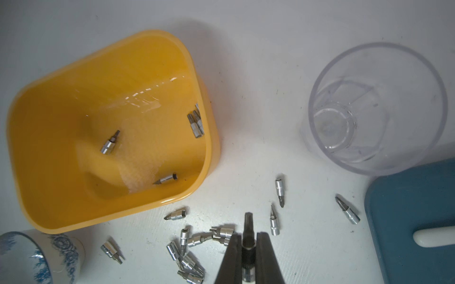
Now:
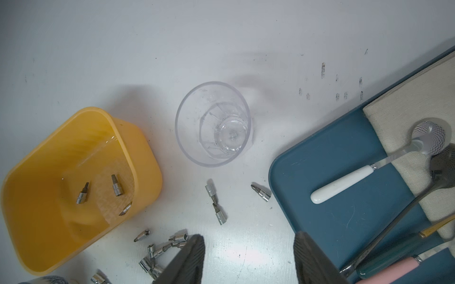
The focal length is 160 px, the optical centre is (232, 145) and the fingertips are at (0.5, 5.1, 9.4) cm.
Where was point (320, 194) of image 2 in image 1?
[431, 237]
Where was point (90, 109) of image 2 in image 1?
[161, 34]
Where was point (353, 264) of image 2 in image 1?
out of view
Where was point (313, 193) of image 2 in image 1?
[419, 232]
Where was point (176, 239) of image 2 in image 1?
[222, 233]
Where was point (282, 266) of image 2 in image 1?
out of view
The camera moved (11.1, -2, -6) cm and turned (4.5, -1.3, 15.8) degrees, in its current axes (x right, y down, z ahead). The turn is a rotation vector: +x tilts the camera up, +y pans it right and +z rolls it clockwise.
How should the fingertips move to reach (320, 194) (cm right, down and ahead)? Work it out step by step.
In image 1: (431, 237)
Lens distortion: small
Without the rotation = (431, 237) rotated by (-4.5, 1.3, -15.8) degrees = (469, 194)
Disparity in x = 469 - 320 = 149 px
Pixels from centre = 469 - 232 = 237 px
Depth = (focal length * move right - pixels from centre * move ahead) / disparity = (160 * 11.1 - 237 * (-6)) / 149 = (1776 - (-1422)) / 149 = 3198 / 149 = 21.5 cm
Right of the camera ≈ 11.8 cm
Down from the camera ≈ 6.1 cm
Offset = (right, down, depth) - fingertips = (11.8, 6.1, 21.5) - (0.5, 5.1, 9.4) = (11.3, 1.0, 12.1) cm
Would closing now pinch that exact spot? no
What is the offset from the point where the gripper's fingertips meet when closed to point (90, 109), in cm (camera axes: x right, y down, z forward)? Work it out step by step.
In image 1: (161, 34)
Lens distortion: small
Without the rotation = (161, 34) rotated by (-4.5, 1.3, -15.8) degrees = (144, 74)
Disparity in x = 144 - 90 = 54 px
Pixels from centre = 144 - 232 = -88 px
Depth = (focal length * move right - pixels from centre * move ahead) / disparity = (160 * 11.1 - (-88) * (-6)) / 54 = (1776 - 528) / 54 = 1248 / 54 = 23.1 cm
Right of the camera ≈ -20.8 cm
Down from the camera ≈ -4.9 cm
Offset = (right, down, depth) - fingertips = (-20.8, -4.9, 23.1) - (0.5, 5.1, 9.4) = (-21.3, -10.0, 13.7) cm
Would closing now pinch that exact spot? no
